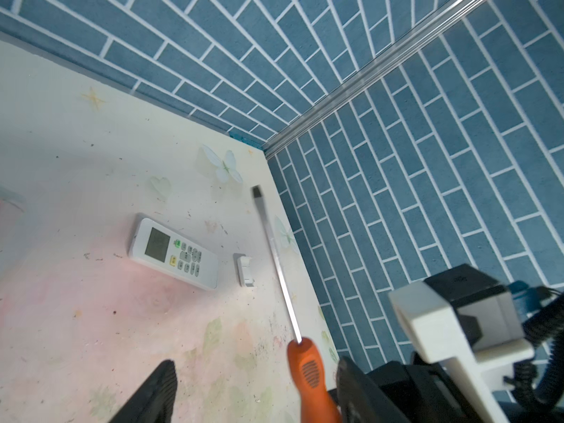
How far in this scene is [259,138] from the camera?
727 mm

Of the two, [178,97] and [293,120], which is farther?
[293,120]

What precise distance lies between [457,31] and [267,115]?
422mm

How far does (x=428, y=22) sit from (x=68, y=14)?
65.3 centimetres

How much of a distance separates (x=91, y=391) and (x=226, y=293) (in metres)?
0.205

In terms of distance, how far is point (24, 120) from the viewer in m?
0.230

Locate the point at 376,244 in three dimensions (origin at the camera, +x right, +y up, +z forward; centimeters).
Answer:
(23.5, -8.2, 63.5)

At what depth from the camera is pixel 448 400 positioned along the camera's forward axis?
156 millimetres

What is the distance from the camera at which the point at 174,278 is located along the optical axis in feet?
0.996

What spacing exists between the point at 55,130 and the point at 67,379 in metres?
0.250

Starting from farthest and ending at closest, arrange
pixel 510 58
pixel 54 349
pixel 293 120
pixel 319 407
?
pixel 293 120 > pixel 510 58 > pixel 54 349 > pixel 319 407

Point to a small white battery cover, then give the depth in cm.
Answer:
(244, 270), 42.6 cm

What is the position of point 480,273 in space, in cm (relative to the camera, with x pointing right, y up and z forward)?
(10.3, -3.1, 13.6)

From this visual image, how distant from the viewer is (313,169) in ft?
2.365

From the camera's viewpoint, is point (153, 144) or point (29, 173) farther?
point (153, 144)

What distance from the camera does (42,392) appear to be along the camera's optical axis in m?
0.160

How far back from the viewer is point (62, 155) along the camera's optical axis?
247 mm

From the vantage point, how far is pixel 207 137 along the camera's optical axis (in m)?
0.504
